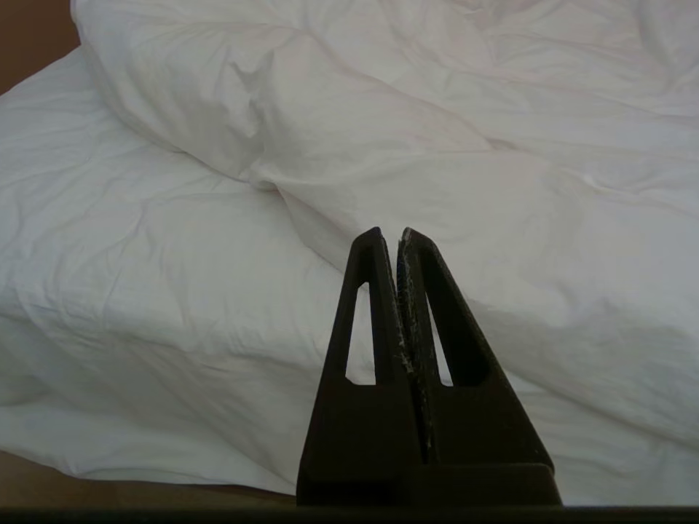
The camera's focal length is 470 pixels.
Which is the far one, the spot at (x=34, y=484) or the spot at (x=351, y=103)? the spot at (x=34, y=484)
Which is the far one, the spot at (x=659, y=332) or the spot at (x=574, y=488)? the spot at (x=574, y=488)
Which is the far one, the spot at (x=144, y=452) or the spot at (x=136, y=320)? the spot at (x=144, y=452)
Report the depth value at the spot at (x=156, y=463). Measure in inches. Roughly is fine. 22 inches
